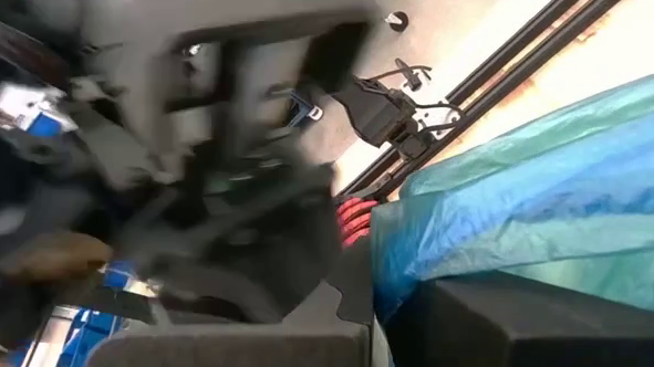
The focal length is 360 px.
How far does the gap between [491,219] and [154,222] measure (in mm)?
116

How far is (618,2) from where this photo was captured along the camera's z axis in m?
0.467

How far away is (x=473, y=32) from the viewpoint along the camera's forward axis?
643mm

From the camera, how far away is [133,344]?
3.7cm

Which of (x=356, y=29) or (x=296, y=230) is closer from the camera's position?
(x=356, y=29)

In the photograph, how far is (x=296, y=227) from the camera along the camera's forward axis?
129 mm

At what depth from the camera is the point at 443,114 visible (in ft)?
1.915

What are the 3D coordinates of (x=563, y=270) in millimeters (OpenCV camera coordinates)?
(43, 16, 63)

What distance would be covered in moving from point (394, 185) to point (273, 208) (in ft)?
1.670

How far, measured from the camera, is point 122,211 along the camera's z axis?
0.427 feet

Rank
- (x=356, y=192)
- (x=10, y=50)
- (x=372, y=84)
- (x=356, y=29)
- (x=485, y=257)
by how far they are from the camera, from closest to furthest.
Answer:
1. (x=485, y=257)
2. (x=356, y=29)
3. (x=10, y=50)
4. (x=372, y=84)
5. (x=356, y=192)

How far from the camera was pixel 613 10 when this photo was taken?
467mm

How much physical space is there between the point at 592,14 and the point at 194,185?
58.5 cm

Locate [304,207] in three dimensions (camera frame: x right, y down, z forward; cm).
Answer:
(-0.8, 0.8, 12.8)

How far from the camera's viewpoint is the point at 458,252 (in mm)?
66

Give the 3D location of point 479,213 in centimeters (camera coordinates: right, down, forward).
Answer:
(2.9, 0.6, 6.8)

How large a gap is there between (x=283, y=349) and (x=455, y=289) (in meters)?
0.035

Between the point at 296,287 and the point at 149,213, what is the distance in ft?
0.195

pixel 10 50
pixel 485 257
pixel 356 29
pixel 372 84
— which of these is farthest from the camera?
pixel 372 84

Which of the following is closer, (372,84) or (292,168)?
(292,168)

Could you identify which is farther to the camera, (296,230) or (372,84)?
(372,84)

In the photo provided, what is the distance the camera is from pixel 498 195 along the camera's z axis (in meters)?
0.068
